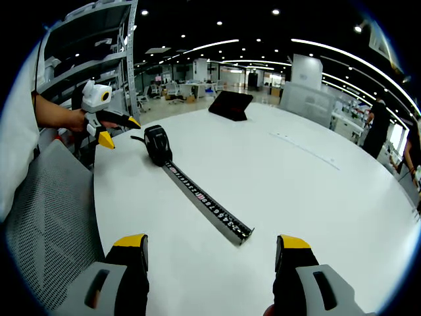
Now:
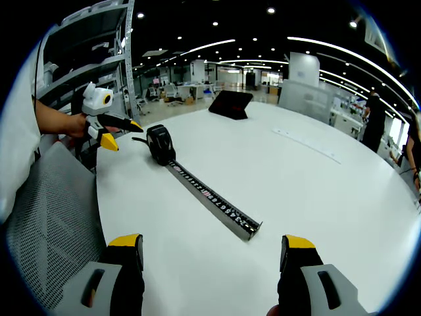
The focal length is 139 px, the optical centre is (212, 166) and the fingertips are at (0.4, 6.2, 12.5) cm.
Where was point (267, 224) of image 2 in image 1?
[260, 230]
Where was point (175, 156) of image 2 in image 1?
[171, 157]
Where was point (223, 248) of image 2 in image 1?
[214, 252]
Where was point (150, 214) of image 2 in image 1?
[145, 214]
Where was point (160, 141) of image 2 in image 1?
[157, 142]
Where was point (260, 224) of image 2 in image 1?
[252, 230]
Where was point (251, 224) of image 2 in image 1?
[243, 229]
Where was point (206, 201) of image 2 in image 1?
[200, 204]
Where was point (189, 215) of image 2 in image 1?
[182, 217]
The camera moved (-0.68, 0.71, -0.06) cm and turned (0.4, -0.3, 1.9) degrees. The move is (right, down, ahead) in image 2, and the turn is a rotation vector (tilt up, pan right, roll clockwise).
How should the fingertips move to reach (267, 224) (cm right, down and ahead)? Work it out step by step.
Match in image 1: (260, 230)
Lens distortion: too large to triangulate
Estimated depth ~ 18.5 cm
Right of the camera ~ 8.2 cm
Down from the camera ~ 8.7 cm
From the fingertips = (right, down, depth) - fingertips = (8.2, 8.7, 18.5) - (0.4, 6.2, 12.5) = (7.8, 2.5, 6.0) cm
Between the fingers? no
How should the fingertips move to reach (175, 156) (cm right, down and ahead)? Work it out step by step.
Match in image 1: (171, 157)
Lens distortion: small
With the camera's turn undone = (171, 157) rotated by (-0.4, 0.3, -1.9) degrees = (172, 159)
Disparity in x = 172 - 175 = -3 px, too small to triangulate
Estimated depth ~ 31.7 cm
Right of the camera ~ -8.7 cm
Down from the camera ~ -2.5 cm
From the fingertips = (right, down, depth) - fingertips = (-8.7, -2.5, 31.7) - (0.4, 6.2, 12.5) = (-9.1, -8.7, 19.2) cm
Between the fingers? no
